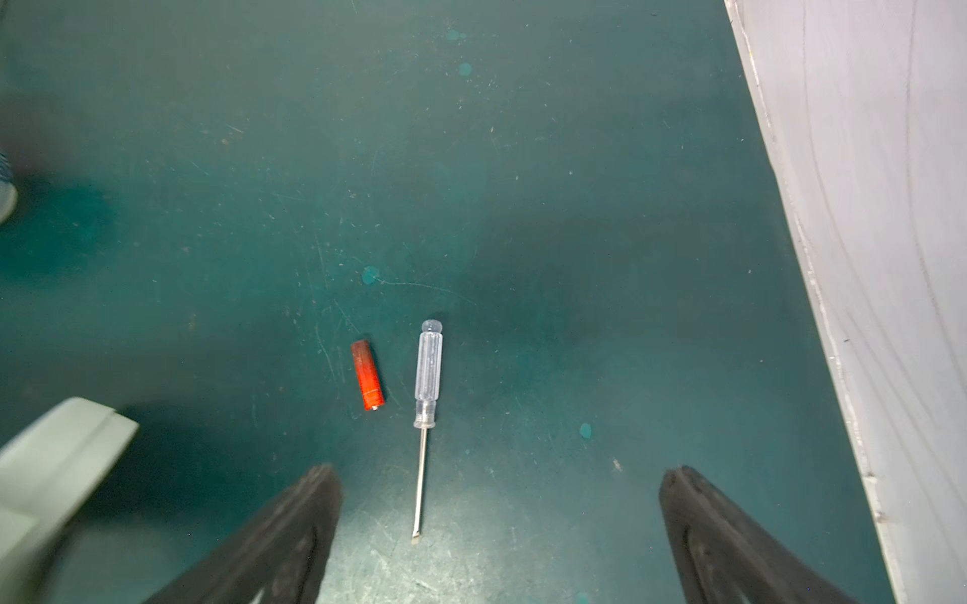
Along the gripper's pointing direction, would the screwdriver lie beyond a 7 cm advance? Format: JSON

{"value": true}

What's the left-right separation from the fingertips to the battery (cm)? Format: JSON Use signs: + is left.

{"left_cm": 10.3}

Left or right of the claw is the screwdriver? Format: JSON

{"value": "left"}

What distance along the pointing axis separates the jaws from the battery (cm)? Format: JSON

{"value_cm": 15.2}

